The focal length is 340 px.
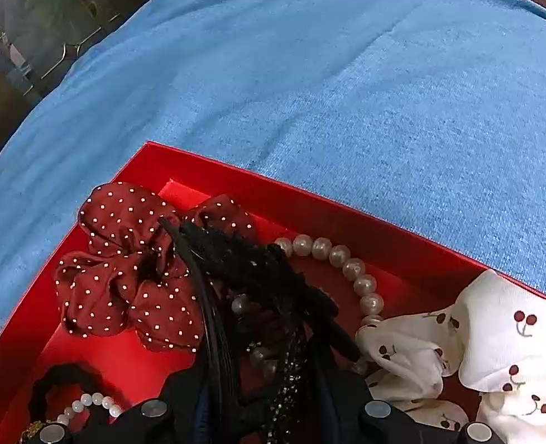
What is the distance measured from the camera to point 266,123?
217 mm

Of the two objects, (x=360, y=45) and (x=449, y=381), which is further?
(x=360, y=45)

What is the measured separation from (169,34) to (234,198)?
11.98 inches

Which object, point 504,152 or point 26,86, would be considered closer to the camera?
point 504,152

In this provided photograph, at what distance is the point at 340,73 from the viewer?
230 mm

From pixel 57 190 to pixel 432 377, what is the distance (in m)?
0.293

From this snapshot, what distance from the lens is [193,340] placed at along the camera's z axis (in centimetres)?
13.1

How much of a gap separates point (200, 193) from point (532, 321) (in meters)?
0.171

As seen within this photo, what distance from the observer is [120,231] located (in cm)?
14.6

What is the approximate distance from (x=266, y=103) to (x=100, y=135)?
156 millimetres

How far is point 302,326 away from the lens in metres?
0.103

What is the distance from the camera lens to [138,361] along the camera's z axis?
14.2 cm

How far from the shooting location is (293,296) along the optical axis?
0.106 metres

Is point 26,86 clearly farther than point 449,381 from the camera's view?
Yes

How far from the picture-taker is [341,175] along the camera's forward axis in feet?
0.581

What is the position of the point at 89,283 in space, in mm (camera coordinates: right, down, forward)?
(-80, 26, 133)

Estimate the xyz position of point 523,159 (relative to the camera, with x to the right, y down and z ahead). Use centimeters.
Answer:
(14.0, -3.9, 15.4)

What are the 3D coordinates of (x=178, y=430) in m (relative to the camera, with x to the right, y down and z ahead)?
(-0.022, 0.048, 0.067)

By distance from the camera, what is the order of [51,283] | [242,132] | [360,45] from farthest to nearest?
1. [360,45]
2. [242,132]
3. [51,283]

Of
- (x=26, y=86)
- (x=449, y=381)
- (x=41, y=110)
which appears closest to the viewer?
(x=449, y=381)

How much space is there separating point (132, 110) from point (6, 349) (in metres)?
0.220

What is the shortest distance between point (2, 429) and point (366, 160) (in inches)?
10.72

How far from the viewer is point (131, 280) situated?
0.133 meters
